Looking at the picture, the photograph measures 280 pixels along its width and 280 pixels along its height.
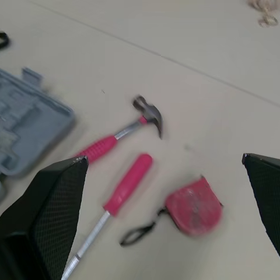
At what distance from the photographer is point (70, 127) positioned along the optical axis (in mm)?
334

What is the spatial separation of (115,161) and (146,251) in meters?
0.12

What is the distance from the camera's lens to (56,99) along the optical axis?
0.35 metres

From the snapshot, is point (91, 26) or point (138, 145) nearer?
point (138, 145)

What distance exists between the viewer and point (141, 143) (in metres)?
0.33

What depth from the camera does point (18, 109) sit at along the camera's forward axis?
1.139 feet

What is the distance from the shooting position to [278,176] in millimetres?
74

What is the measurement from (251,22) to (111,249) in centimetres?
52.9

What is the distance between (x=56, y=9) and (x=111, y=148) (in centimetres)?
39.5

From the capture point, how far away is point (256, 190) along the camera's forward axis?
0.09 metres

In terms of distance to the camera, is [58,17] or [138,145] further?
[58,17]

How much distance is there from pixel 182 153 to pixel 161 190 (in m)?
0.06

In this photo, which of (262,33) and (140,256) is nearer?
(140,256)

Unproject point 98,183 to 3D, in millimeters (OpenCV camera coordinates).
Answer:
(-53, 56, 295)

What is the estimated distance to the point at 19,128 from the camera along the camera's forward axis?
0.33m

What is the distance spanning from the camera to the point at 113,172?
0.996 ft

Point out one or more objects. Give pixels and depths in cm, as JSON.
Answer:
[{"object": "tape measure", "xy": [192, 206], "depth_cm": 26.6}]

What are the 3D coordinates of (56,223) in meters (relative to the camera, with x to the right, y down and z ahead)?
(-0.025, 0.026, 0.070)
